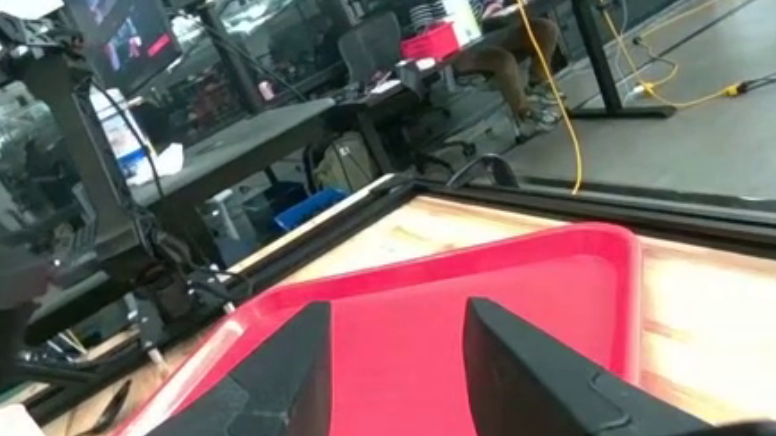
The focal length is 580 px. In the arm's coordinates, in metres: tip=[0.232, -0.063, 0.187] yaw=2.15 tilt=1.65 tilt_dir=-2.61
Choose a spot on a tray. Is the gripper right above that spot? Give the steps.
Tray: pixel (412, 358)
Spot straight below the gripper: below the image
Offset right in the image ≈ -0.040 m
Offset up in the image ≈ 0.322 m
Image right, in the arm's axes = (cos(yaw), sin(yaw)) = (cos(2.15), sin(2.15)) = (-0.547, 0.837)
Image up, in the arm's axes = (-sin(yaw), cos(yaw)) = (-0.837, -0.547)
Move = offset right · image right + offset up · image up = -0.040 · (-0.547, 0.837) + 0.322 · (-0.837, -0.547) = (-0.248, -0.210) m
New position = tip + move = (0.232, -0.063) + (-0.248, -0.210) = (-0.016, -0.273) m
Distance to move = √((-0.248)² + (-0.210)²) = 0.325 m
Lined up (within 0.02 m)? 0.325 ≥ 0.02, so no
